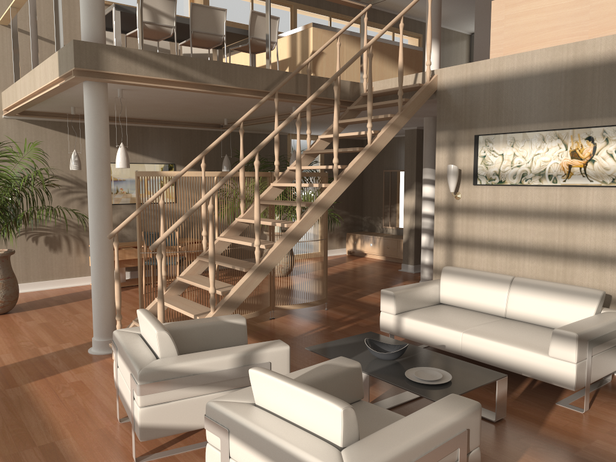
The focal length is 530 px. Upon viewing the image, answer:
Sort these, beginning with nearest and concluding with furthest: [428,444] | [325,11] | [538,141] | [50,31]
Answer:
1. [428,444]
2. [538,141]
3. [50,31]
4. [325,11]

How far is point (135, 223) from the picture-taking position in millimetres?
8310

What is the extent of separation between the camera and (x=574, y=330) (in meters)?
3.51

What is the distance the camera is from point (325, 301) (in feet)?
20.8

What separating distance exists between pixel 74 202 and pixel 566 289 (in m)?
6.53

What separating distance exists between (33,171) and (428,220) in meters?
4.92

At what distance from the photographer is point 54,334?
17.7 ft

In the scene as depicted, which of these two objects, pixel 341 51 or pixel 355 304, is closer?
pixel 355 304

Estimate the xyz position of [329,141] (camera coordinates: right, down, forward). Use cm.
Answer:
(24, -100, 592)

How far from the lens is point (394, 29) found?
37.5 ft

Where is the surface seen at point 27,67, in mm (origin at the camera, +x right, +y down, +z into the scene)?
(-3795, -2221, 7229)

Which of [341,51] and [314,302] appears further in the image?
[341,51]

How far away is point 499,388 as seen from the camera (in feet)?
11.3

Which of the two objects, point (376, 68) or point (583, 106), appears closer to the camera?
point (583, 106)

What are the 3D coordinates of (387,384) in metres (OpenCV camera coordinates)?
(0.61, 1.18, 4.10)

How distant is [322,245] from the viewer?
6249 millimetres

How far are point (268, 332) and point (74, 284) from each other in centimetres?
383

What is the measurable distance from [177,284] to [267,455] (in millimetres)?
3033

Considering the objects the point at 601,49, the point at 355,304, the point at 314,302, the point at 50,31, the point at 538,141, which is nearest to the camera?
the point at 601,49

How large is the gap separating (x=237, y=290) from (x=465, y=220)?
249 centimetres

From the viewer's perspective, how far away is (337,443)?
2027mm

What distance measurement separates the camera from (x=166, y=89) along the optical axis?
216 inches

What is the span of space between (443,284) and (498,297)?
587mm
